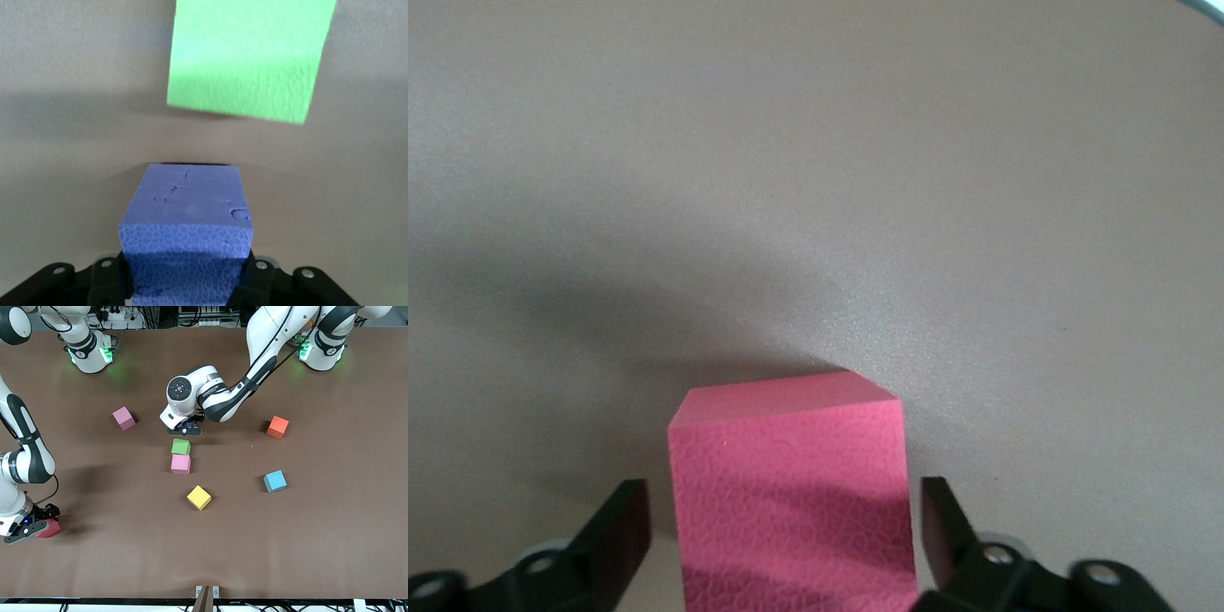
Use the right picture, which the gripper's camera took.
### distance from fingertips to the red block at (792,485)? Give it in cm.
4.6 cm, roughly.

